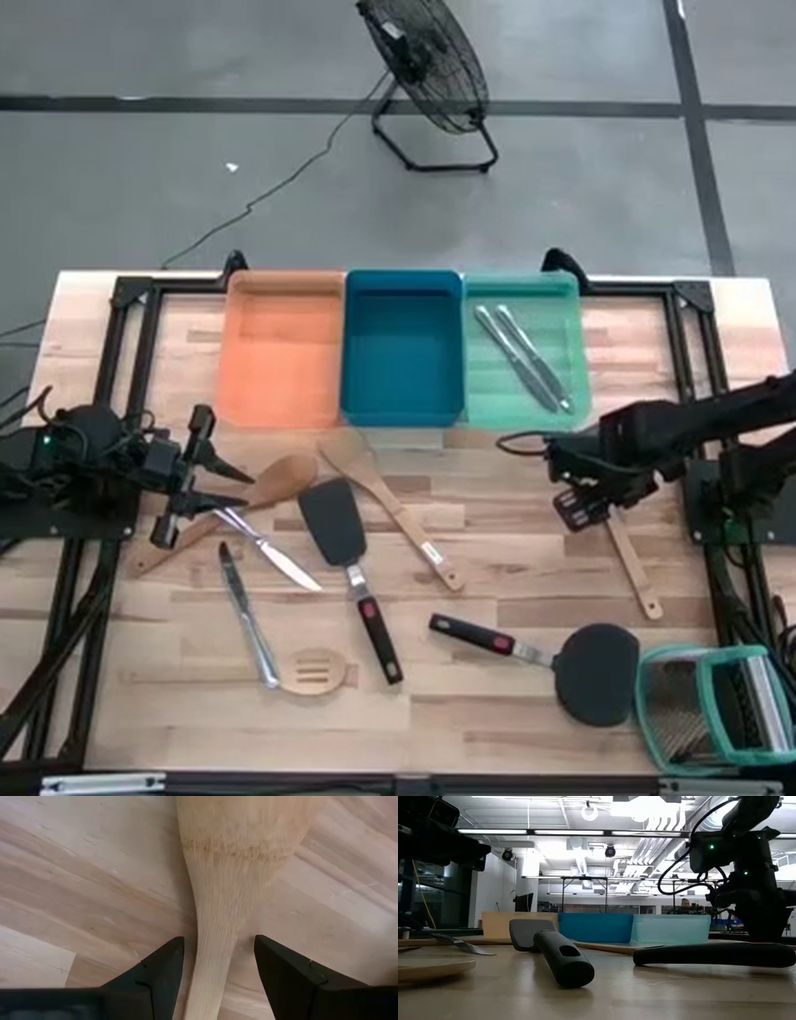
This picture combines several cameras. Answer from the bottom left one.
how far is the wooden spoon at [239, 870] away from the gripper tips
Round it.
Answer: 4 cm
